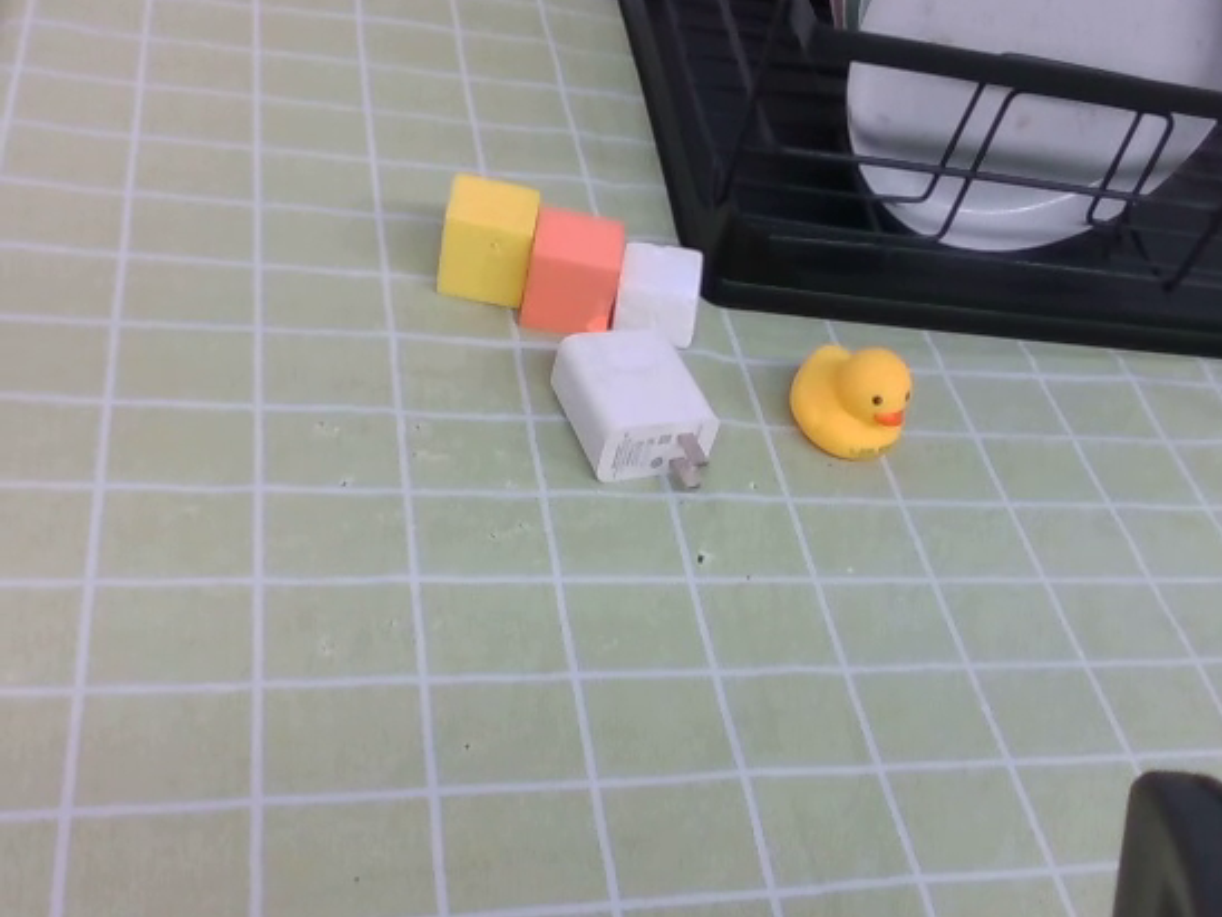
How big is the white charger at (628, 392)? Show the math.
True size ≈ 6.0 cm
Endpoints: (599, 333), (670, 474)
Size in pixels = √((670 − 599)² + (474 − 333)²) = 158 px
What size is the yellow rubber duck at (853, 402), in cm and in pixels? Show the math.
True size ≈ 4.8 cm
Endpoints: (790, 399), (905, 406)
Size in pixels = √((905 − 790)² + (406 − 399)²) = 115 px
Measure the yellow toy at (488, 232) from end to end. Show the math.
True size ≈ 4.7 cm
Endpoints: (476, 300), (498, 182)
Size in pixels = √((498 − 476)² + (300 − 182)²) = 120 px
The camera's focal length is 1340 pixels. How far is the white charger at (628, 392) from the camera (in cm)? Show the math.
Depth = focal length × true size / size in pixels = 1340 × 6.0 / 158 = 50.9 cm
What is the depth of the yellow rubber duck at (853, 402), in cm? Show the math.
Depth = focal length × true size / size in pixels = 1340 × 4.8 / 115 = 55.9 cm
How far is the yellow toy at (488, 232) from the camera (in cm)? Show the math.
Depth = focal length × true size / size in pixels = 1340 × 4.7 / 120 = 52.5 cm
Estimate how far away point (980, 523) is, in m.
0.534
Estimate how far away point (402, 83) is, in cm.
63.7
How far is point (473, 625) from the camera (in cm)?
43.5
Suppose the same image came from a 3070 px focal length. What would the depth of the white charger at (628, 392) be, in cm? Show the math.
Depth = focal length × true size / size in pixels = 3070 × 6.0 / 158 = 116.6 cm
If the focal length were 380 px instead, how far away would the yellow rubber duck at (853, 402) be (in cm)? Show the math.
Depth = focal length × true size / size in pixels = 380 × 4.8 / 115 = 15.9 cm
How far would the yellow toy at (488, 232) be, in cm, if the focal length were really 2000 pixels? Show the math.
Depth = focal length × true size / size in pixels = 2000 × 4.7 / 120 = 78.3 cm
